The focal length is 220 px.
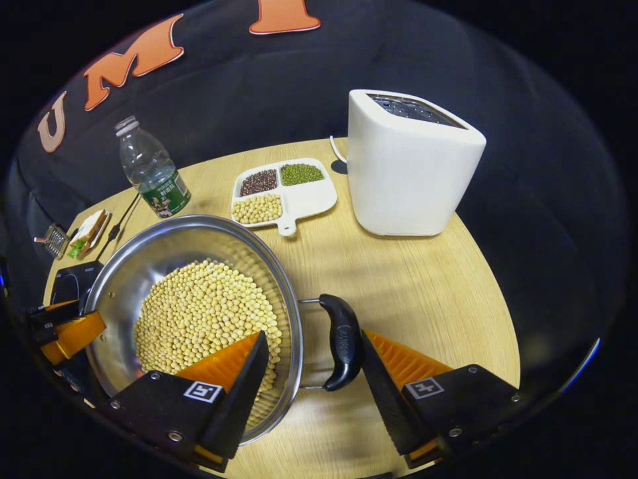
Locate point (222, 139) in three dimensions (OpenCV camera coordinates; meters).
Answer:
(-0.241, -0.293, 0.449)

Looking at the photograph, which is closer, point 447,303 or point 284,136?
point 447,303

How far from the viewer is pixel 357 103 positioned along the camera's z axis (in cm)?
19.3

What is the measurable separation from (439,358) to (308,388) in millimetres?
125

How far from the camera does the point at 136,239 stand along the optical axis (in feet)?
0.598

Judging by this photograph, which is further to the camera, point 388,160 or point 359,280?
point 359,280

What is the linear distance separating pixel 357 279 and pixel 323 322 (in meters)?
0.061

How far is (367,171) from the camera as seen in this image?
0.626ft

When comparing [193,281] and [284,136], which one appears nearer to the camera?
[193,281]

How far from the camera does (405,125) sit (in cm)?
13.6

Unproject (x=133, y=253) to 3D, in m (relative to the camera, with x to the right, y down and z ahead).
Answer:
(-0.222, 0.017, 0.183)

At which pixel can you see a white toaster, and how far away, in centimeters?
(410, 163), 16.0 centimeters

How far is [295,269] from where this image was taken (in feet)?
0.742

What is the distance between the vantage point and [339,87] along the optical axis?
15.09 inches

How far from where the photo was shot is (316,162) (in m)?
0.352

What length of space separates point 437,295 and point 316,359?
0.464 ft

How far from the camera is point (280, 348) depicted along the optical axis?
152 millimetres

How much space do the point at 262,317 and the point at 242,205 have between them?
0.574ft
